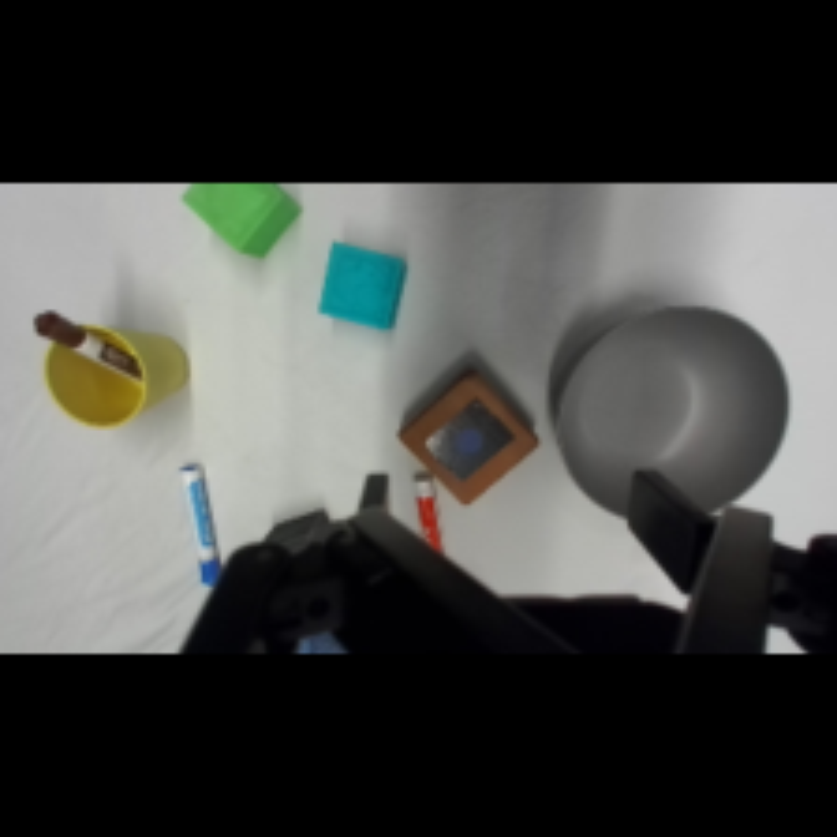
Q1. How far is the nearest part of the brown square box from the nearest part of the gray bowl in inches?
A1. Roughly 0.7 inches

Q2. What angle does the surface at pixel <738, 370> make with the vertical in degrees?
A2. Roughly 30 degrees

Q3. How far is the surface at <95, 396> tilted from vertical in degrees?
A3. Roughly 10 degrees

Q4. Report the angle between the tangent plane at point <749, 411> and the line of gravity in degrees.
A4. Roughly 32 degrees

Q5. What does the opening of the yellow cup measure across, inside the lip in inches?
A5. Roughly 3.0 inches

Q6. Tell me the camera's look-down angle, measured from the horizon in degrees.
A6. Roughly 78 degrees

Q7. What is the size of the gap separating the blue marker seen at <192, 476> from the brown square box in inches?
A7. Roughly 8.0 inches

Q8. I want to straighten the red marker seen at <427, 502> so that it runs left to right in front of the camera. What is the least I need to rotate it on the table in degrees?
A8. Roughly 79 degrees

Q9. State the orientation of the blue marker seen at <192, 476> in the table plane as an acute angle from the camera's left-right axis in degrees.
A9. Roughly 87 degrees

